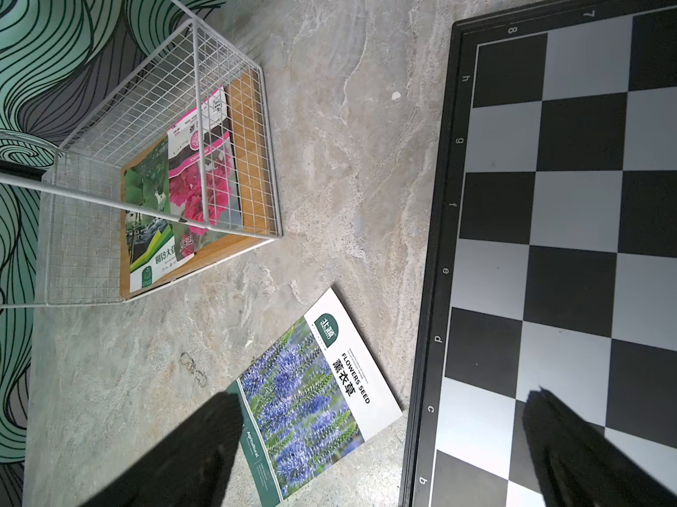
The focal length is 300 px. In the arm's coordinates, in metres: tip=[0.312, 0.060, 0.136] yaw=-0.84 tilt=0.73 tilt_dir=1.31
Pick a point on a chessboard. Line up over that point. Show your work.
Chessboard: at (610, 286)
Spot straight below the gripper: (449, 345)
Offset right in the image ≈ 0.084 m
Offset up in the image ≈ 0.035 m
Image right, in the arm's axes = (cos(yaw), sin(yaw)) = (cos(-0.84), sin(-0.84)) = (0.667, -0.745)
Image up, in the arm's axes = (-sin(yaw), cos(yaw)) = (0.745, 0.667)
Move = offset right × image right + offset up × image up = 0.084 × (0.667, -0.745) + 0.035 × (0.745, 0.667) = (0.082, -0.039) m
Goal = tip + move = (0.312, 0.060) + (0.082, -0.039) = (0.394, 0.021) m
Length of the move = √(0.082² + (-0.039)²) = 0.091 m
Already lined up (within 0.02 m)? 0.091 ≥ 0.02, so no
